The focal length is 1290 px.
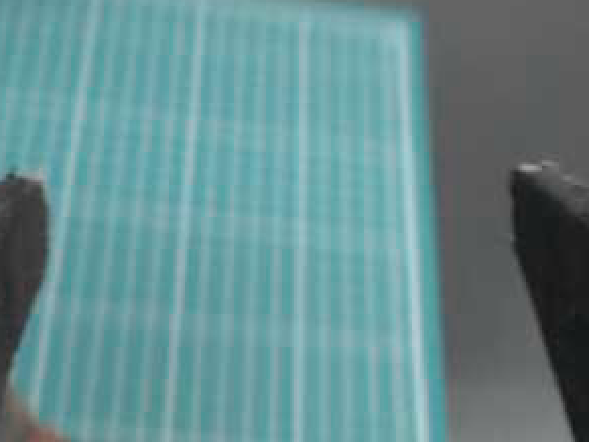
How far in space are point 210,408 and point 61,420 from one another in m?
0.056

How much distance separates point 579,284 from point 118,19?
0.494 meters

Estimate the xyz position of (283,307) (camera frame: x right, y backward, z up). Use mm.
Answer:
(-5, -530, -35)

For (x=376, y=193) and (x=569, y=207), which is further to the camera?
(x=376, y=193)

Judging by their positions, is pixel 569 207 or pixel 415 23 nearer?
pixel 569 207

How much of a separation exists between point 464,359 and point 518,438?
3.9cm

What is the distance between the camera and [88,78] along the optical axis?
57.9 centimetres

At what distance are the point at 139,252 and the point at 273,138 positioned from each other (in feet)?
0.289

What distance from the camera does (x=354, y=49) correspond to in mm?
620

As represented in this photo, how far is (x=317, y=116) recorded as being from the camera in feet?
1.942

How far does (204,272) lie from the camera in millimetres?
532

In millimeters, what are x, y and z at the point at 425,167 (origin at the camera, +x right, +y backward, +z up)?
(60, -587, 24)

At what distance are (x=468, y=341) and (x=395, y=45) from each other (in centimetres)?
16.4

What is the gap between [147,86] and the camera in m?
0.582

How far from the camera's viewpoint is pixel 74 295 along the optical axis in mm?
514

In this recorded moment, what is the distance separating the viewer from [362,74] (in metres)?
0.612

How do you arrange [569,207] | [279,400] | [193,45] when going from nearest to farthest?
[569,207], [279,400], [193,45]

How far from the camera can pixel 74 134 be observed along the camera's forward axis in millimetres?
559

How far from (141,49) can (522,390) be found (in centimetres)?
23.0

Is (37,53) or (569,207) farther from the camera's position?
(37,53)

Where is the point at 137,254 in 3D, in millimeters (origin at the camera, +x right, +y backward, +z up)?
(-64, -531, -14)

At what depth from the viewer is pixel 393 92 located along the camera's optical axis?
1.998 feet

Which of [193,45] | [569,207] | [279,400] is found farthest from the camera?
[193,45]
